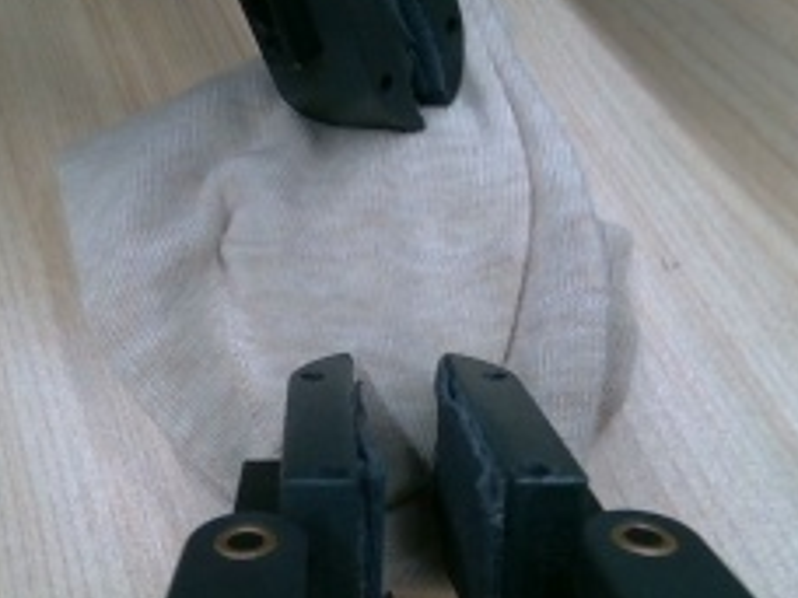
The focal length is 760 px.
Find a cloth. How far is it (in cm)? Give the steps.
Position in the image: (288, 239)
Edge pixels: (122, 374), (587, 191)
Size in pixels = √((587 − 122)² + (374 − 191)²) = 500 px
True size ≈ 7.0 cm
Distance = focal length × true size / size in pixels = 760 × 7.0 / 500 = 10.6 cm
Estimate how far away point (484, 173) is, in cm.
10.7
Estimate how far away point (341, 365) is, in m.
0.088
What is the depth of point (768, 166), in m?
0.137
